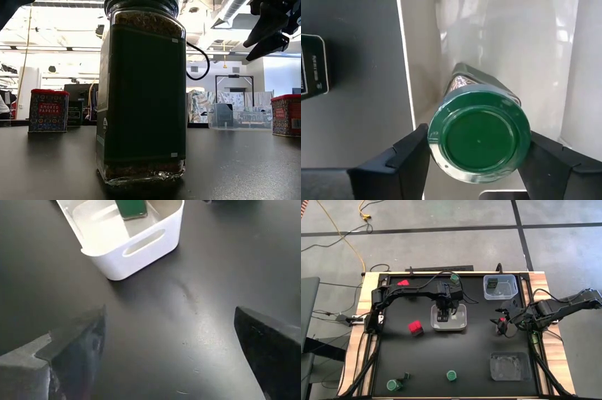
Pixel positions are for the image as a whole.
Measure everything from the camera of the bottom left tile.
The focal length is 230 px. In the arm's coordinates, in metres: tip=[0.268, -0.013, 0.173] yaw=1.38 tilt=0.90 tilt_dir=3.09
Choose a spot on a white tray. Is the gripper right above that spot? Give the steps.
White tray: pixel (134, 253)
Going straight down, the gripper lands at: (185, 367)
Error right in the picture ≈ -0.052 m
Error up in the picture ≈ 0.126 m
Picture right, in the arm's axes = (cos(yaw), sin(yaw)) = (cos(1.38), sin(1.38)) = (0.190, 0.982)
Picture up, in the arm's axes = (-sin(yaw), cos(yaw)) = (-0.982, 0.190)
Move = error right × picture right + error up × picture up = -0.052 × (0.190, 0.982) + 0.126 × (-0.982, 0.190) = (-0.134, -0.027) m
Target = tip + move = (0.268, -0.013) + (-0.134, -0.027) = (0.134, -0.040) m
Distance to move = √((-0.134)² + (-0.027)²) = 0.137 m
Lined up (within 0.02 m)? 0.137 ≥ 0.02, so no
